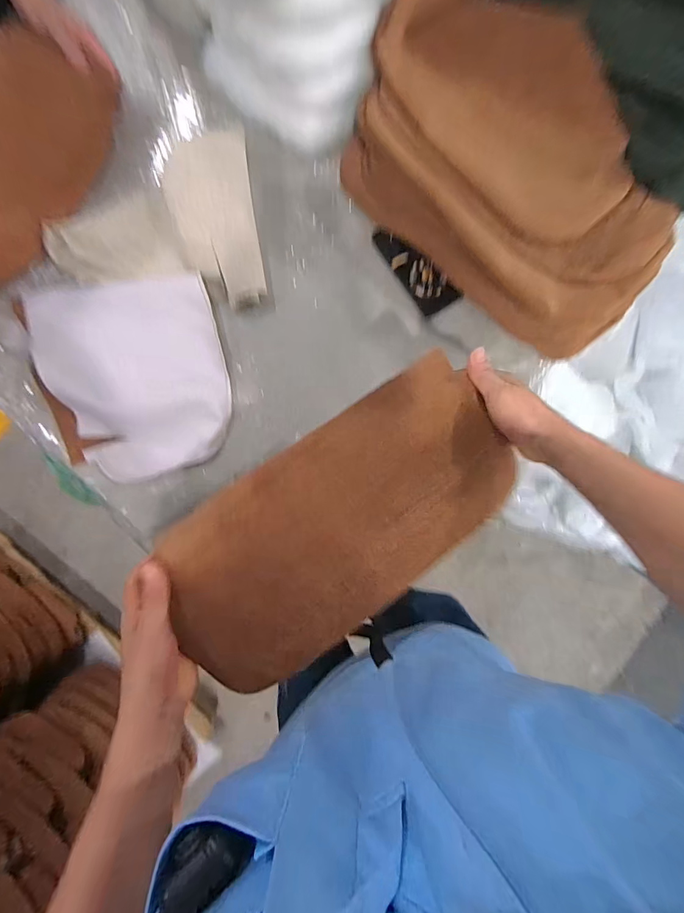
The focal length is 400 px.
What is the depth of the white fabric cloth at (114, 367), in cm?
58.5
